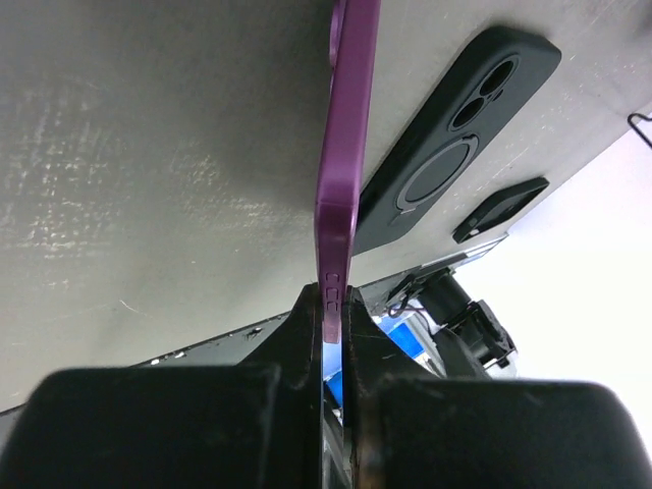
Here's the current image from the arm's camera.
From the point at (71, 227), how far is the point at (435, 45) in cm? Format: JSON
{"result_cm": 13.2}
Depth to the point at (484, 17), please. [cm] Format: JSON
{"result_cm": 14.3}
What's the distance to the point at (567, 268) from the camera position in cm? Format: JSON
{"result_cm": 74.2}
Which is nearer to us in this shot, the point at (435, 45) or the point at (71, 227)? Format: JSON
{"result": "point at (71, 227)"}
